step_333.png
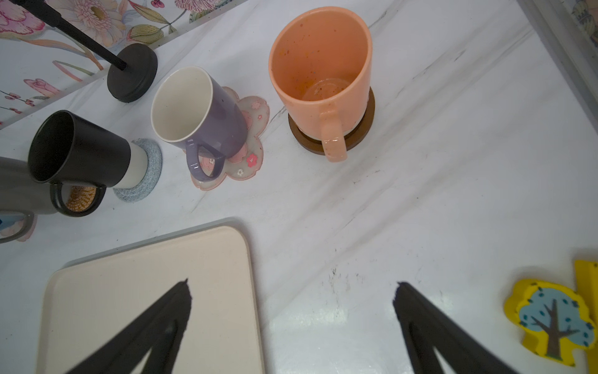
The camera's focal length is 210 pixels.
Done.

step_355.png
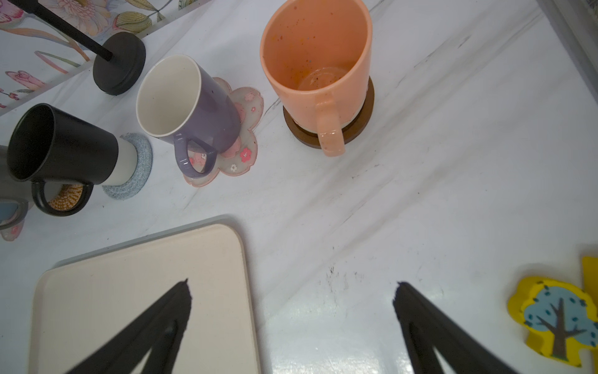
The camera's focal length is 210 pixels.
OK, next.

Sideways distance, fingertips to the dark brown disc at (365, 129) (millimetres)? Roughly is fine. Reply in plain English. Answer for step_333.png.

Seen from the wrist camera, the dark brown disc at (365, 129) is offset from the fingertips by 91 millimetres right.

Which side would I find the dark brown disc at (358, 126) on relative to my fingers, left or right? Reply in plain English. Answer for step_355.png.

Compared with the jaws, the dark brown disc at (358, 126) is off to the right.

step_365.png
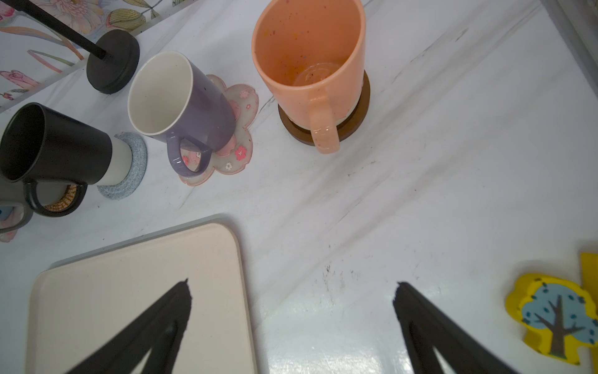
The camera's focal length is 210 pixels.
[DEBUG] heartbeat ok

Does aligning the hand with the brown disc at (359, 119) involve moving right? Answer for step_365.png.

yes

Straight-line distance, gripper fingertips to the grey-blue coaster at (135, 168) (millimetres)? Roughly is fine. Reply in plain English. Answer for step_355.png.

From the end effector fingertips to the grey-blue coaster at (135, 168) it is 343 millimetres.

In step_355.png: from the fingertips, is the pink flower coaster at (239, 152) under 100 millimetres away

no

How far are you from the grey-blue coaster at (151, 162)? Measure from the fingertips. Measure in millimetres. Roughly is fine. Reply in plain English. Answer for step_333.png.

The grey-blue coaster at (151, 162) is located 344 millimetres from the end effector's fingertips.

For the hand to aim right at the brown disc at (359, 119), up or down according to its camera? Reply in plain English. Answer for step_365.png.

Seen from the hand camera, aiming at the brown disc at (359, 119) calls for a shift up.

